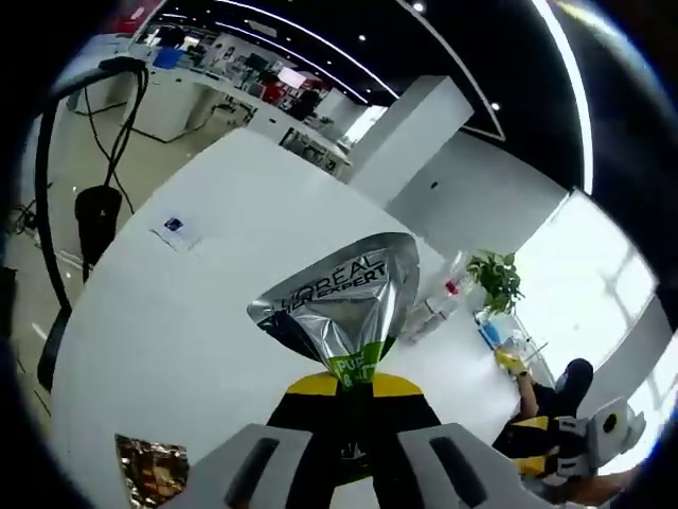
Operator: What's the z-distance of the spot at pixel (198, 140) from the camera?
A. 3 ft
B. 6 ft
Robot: B. 6 ft
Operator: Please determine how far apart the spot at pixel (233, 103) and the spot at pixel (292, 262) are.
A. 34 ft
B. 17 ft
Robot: B. 17 ft
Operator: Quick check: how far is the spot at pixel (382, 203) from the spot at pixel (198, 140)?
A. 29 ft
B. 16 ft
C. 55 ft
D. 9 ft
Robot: D. 9 ft
